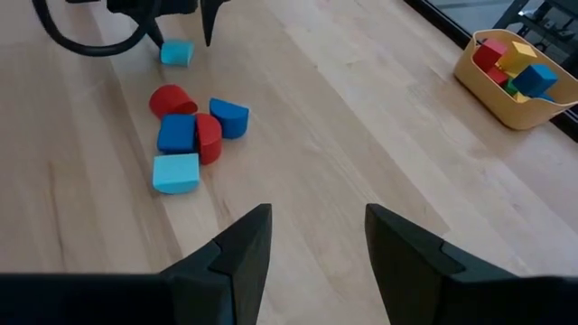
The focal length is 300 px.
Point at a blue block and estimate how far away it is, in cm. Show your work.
Pixel: (231, 114)
Edge pixels: (229, 103), (229, 138)
Size in the image = 138 - 103 = 35 px
True size ~ 3.4 cm
Distance from the camera = focal length * true size / size in the image = 300 * 3.4 / 35 = 29.1 cm
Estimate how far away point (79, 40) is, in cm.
33.3
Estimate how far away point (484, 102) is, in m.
0.418
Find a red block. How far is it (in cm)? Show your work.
Pixel: (172, 102)
Edge pixels: (149, 104), (189, 97)
Size in the image = sqrt((189 - 149)**2 + (104 - 97)**2) = 41 px
True size ~ 3.9 cm
Distance from the camera = focal length * true size / size in the image = 300 * 3.9 / 41 = 28.5 cm
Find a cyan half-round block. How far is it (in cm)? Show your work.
Pixel: (177, 50)
Edge pixels: (175, 65), (178, 39)
Size in the image = sqrt((178 - 175)**2 + (65 - 39)**2) = 26 px
True size ~ 3.1 cm
Distance from the camera = focal length * true size / size in the image = 300 * 3.1 / 26 = 35.8 cm
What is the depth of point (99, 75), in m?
0.310
